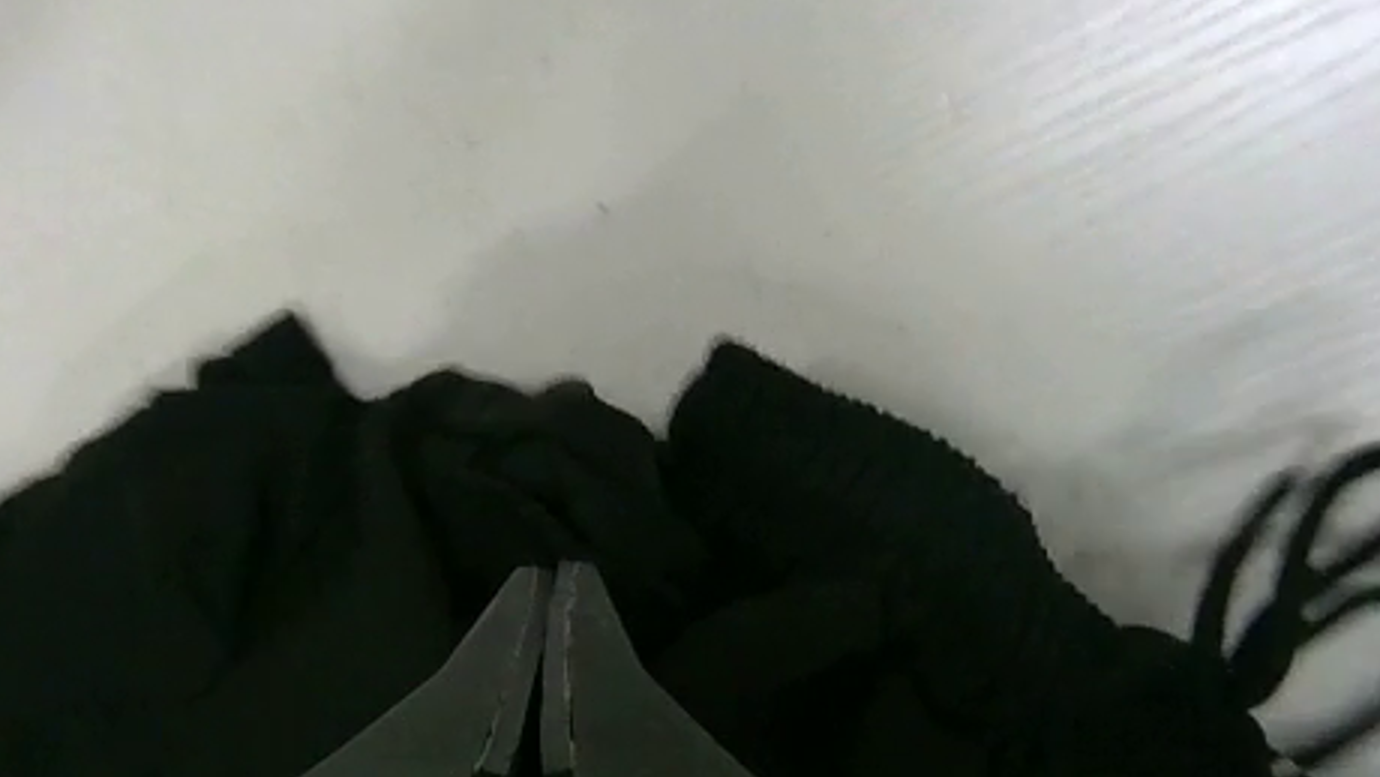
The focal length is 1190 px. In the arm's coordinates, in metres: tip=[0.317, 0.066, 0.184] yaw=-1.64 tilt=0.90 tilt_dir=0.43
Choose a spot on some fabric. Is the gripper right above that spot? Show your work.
Fabric: at (256, 562)
Where the gripper would land: (905, 454)
Error right in the picture ≈ -0.190 m
Error up in the picture ≈ -0.041 m
Picture right, in the arm's axes = (cos(yaw), sin(yaw)) = (cos(-1.64), sin(-1.64)) = (-0.069, -0.998)
Picture up, in the arm's axes = (-sin(yaw), cos(yaw)) = (0.998, -0.069)
Move = error right × picture right + error up × picture up = -0.190 × (-0.069, -0.998) + (-0.041) × (0.998, -0.069) = (-0.028, 0.192) m
New position = tip + move = (0.317, 0.066) + (-0.028, 0.192) = (0.289, 0.258) m
Distance to move = √((-0.028)² + 0.192²) = 0.194 m
Lined up (within 0.02 m)? 0.194 ≥ 0.02, so no
